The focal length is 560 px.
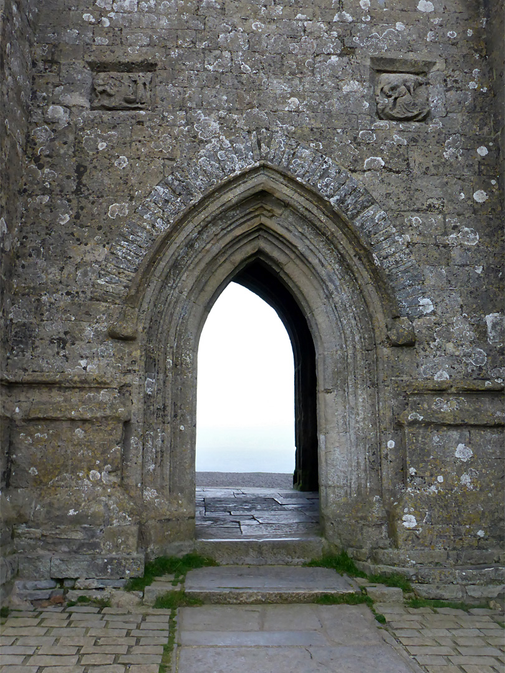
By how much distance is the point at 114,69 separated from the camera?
16.0ft

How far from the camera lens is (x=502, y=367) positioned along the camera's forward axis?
4.54 meters

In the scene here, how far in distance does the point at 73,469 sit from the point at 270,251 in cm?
245

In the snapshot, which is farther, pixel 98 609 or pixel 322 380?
pixel 322 380

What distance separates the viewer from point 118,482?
4.18m

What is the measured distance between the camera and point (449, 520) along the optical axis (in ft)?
14.1

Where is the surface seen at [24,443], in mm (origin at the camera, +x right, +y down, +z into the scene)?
(-1711, 803, 4176)

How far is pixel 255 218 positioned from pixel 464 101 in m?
2.16

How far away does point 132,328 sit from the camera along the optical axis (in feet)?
14.3

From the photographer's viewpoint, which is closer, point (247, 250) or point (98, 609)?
point (98, 609)

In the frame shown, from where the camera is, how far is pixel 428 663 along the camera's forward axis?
3.07 metres

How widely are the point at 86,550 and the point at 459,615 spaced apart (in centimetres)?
269

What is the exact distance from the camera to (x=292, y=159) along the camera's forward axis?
187 inches

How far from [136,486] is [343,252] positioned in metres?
2.53

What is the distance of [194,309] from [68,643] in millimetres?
2610

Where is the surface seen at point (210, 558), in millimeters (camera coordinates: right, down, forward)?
(-335, 1762, 4422)

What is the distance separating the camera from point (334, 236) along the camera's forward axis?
4719 millimetres

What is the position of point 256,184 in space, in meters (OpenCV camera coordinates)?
(0.03, -1.29, 4.71)

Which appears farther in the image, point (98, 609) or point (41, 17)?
point (41, 17)

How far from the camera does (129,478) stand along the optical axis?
424cm

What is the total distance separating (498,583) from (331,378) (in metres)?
1.99
